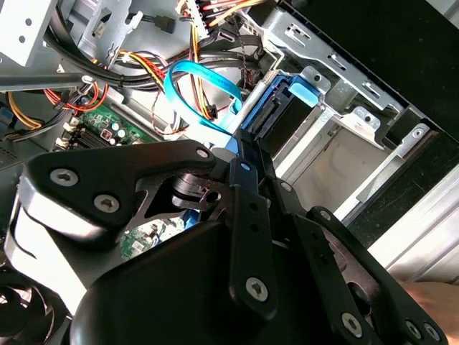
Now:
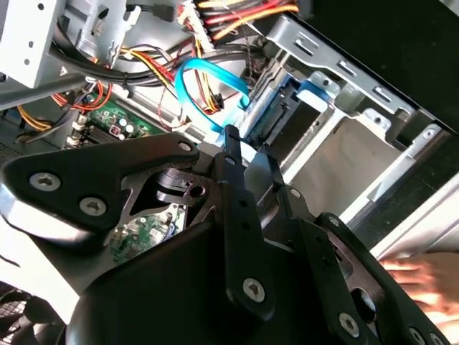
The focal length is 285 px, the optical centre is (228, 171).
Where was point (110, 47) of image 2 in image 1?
[109, 48]
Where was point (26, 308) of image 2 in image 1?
out of view
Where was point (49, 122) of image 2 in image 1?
[41, 121]
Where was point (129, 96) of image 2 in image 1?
[124, 102]
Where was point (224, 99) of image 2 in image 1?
[218, 110]
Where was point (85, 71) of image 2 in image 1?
[82, 68]
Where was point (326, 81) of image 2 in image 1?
[317, 76]
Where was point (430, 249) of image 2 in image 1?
[421, 278]
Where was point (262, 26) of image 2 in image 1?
[256, 17]
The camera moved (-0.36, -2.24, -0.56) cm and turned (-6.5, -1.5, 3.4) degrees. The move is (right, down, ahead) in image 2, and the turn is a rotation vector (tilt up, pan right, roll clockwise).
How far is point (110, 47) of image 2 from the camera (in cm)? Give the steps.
Same point in image 1: (109, 48)
Lens distortion: small
Corrected for the turn = (109, 48) rotated by (6.5, 1.5, -3.4) degrees = (103, 17)
Disparity in y = 17 - 47 = -30 px
Pixels from centre = 17 - 171 = -154 px
Depth = (focal length * move down - pixels from centre * move ahead) / disparity = (285 * (-2.24) - (-154) * (-0.56)) / (-30) = (-638.4 - 86.24) / (-30) = -724.64 / (-30) = 24.2 cm
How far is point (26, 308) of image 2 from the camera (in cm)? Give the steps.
Same point in image 1: out of view, so can't triangulate
Depth by eye: about 30.7 cm
